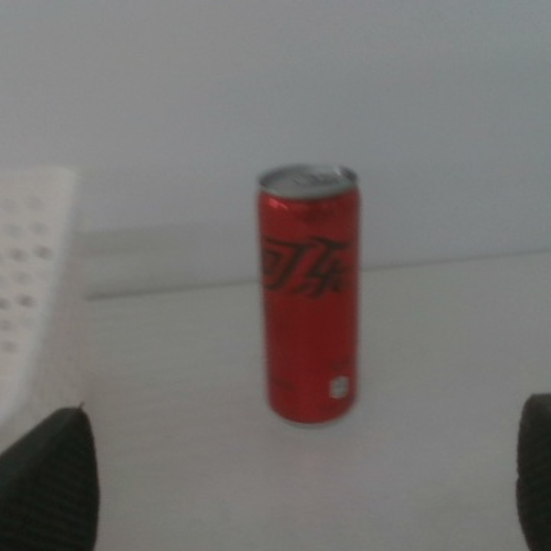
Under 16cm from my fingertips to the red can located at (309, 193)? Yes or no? No.
